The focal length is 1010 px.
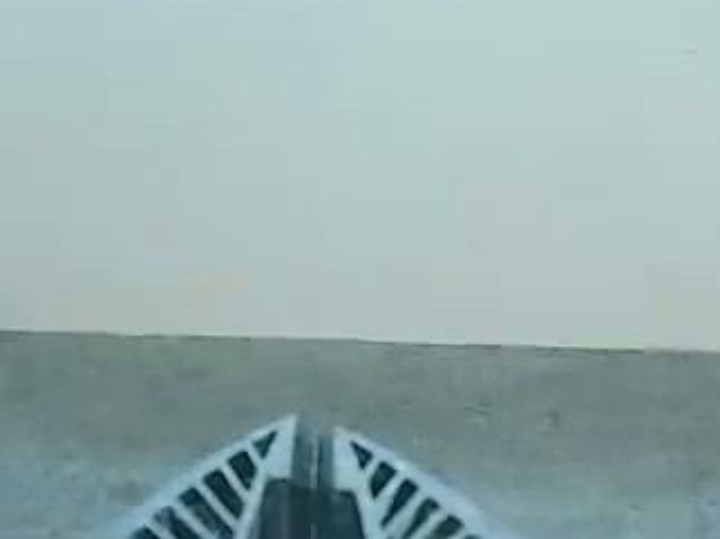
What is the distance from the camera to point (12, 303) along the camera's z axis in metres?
0.524

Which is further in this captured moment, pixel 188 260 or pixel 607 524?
pixel 188 260

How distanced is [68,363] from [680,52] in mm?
329

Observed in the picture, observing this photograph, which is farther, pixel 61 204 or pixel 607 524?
pixel 61 204

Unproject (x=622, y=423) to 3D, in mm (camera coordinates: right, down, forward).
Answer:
(121, 71, 460)

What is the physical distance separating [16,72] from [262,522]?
15.80 inches

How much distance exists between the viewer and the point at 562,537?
0.390m

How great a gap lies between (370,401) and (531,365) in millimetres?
89

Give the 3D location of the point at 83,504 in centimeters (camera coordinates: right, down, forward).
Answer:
(-11.0, 9.4, 40.9)

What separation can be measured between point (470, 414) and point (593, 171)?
13.2 cm

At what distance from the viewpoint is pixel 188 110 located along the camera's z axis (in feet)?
1.572

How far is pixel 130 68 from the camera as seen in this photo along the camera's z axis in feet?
1.543

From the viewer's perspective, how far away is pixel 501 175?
48.8cm

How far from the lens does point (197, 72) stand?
1.547 ft

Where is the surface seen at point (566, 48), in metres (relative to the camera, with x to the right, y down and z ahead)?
(0.096, -0.102, 0.463)

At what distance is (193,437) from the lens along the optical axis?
17.67 inches

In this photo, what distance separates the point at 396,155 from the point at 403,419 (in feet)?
0.415

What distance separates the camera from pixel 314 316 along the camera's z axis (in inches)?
20.60

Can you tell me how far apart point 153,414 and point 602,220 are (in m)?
0.234

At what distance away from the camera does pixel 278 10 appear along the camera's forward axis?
0.459 m
